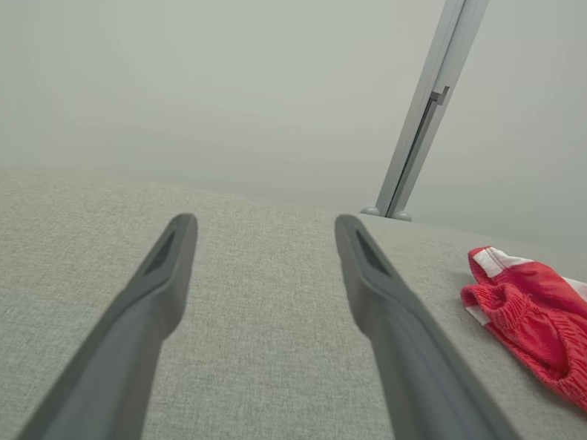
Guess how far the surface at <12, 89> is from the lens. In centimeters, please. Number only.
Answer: 65.9
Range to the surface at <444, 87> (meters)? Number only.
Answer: 0.671
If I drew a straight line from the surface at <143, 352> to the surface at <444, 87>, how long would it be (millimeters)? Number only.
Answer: 728
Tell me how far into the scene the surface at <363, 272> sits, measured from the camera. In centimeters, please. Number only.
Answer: 8.4
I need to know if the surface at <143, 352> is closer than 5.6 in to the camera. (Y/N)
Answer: Y
